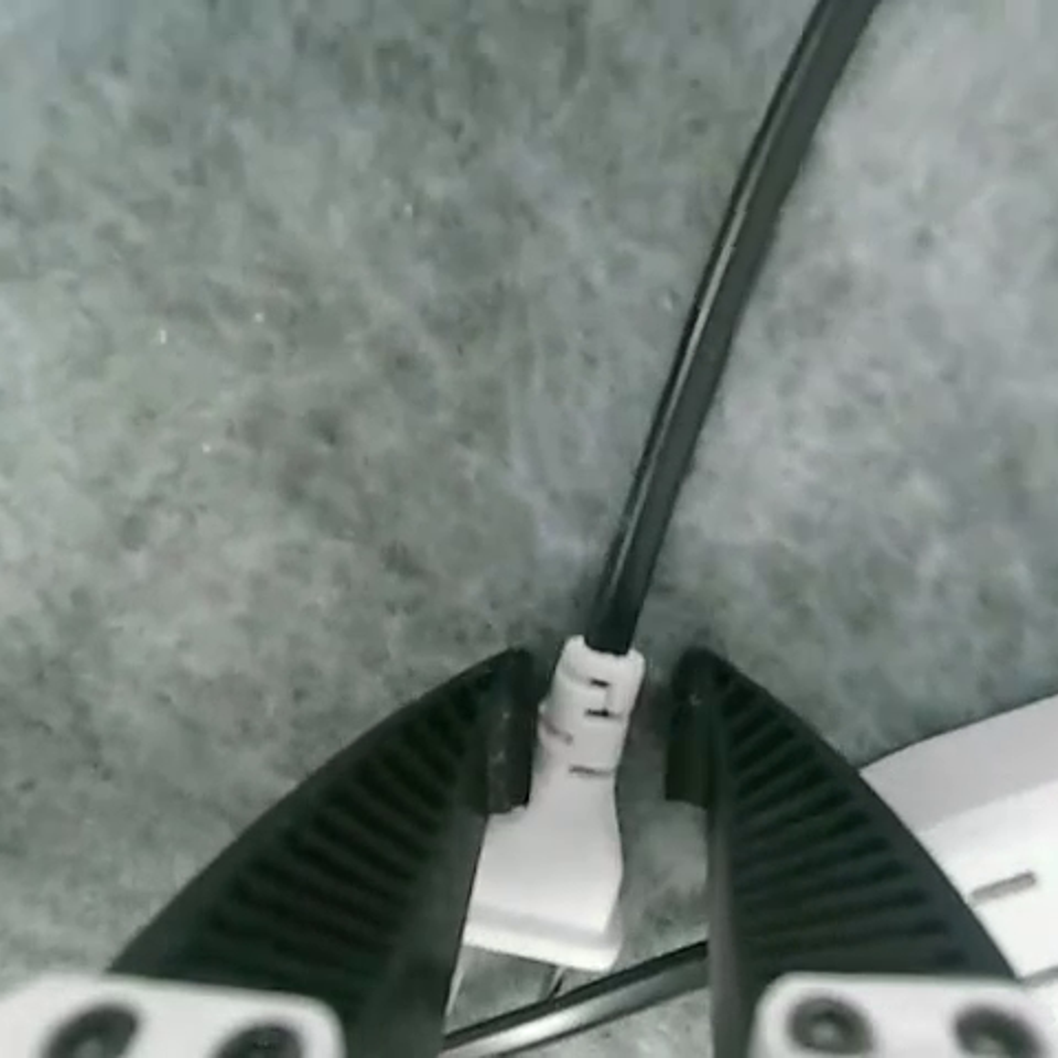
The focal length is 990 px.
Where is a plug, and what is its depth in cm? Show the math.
Position in the image: (558, 849)
Edge pixels: (536, 959), (602, 655)
Apparent size = √((602 - 536)² + (959 - 655)²) = 311 px
Actual size ≈ 3.9 cm
Distance = focal length × actual size / apparent size = 990 × 3.9 / 311 = 12.4 cm
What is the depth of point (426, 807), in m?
0.10
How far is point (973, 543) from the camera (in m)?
0.11
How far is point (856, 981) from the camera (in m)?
0.07
